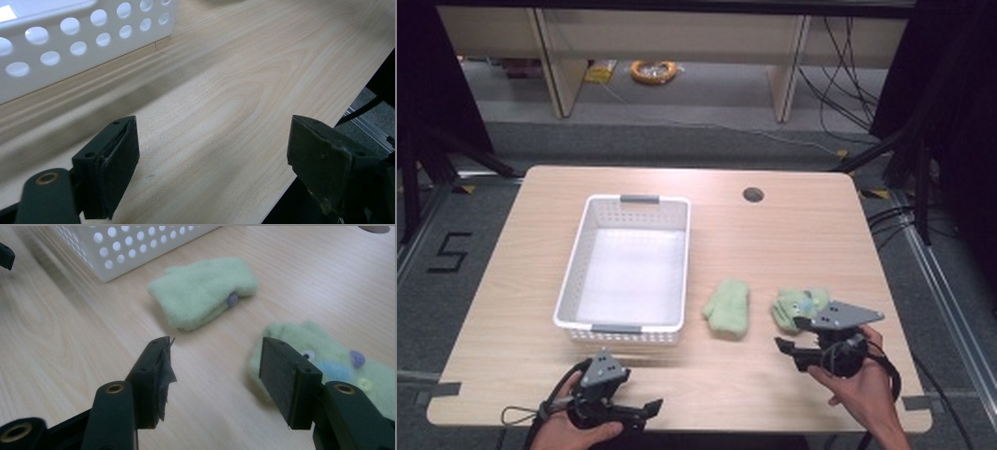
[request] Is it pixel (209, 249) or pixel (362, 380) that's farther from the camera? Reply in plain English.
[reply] Pixel (209, 249) is further away.
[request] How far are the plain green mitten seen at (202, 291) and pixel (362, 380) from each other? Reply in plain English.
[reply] My estimate is 15.4 cm.
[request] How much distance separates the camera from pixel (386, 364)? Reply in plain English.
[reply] Close to 18.4 cm.
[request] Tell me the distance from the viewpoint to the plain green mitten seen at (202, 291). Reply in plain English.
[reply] Roughly 20.0 cm from the viewpoint.
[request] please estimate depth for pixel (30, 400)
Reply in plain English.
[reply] Somewhere near 16.2 cm.
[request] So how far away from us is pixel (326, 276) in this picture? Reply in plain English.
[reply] Its depth is about 24.9 cm.
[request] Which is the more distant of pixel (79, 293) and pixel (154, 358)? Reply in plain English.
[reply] Pixel (79, 293) is the more distant one.
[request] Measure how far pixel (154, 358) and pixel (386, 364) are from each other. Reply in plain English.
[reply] Around 21.7 cm.
